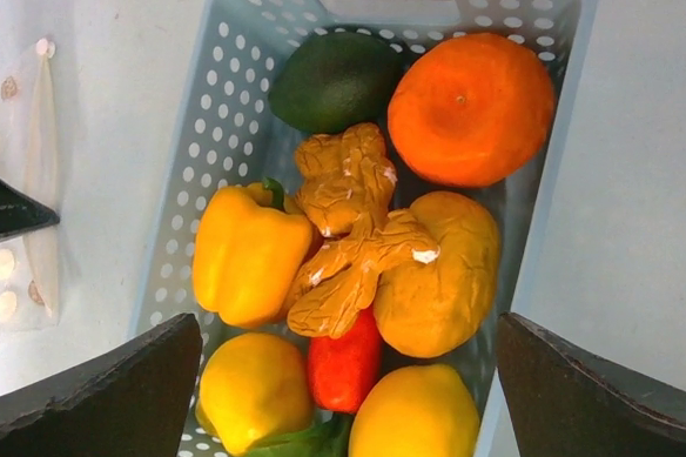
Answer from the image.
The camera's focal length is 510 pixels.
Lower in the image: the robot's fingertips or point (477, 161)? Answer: The robot's fingertips
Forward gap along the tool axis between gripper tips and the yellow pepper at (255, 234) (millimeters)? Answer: 108 mm
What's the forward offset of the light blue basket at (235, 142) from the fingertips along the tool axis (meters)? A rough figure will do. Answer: 0.19 m
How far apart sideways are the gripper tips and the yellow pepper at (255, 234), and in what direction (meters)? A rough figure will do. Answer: Left: 0.05 m
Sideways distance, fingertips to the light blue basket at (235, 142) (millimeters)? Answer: Left: 74 mm
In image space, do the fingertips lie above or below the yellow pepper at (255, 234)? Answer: Below
